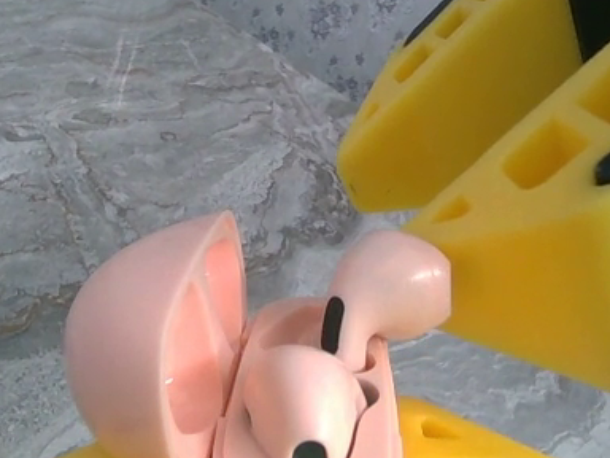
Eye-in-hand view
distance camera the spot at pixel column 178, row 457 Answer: About 2.4 inches
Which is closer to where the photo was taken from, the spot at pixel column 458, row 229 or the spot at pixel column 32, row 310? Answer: The spot at pixel column 458, row 229
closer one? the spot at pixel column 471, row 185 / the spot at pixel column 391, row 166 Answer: The spot at pixel column 471, row 185
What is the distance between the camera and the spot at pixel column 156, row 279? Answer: About 2.7 inches
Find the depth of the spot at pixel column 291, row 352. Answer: About 2.7 inches
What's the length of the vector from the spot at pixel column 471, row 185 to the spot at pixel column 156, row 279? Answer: About 1.8 inches
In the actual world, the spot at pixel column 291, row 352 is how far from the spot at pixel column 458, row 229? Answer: About 1.2 inches
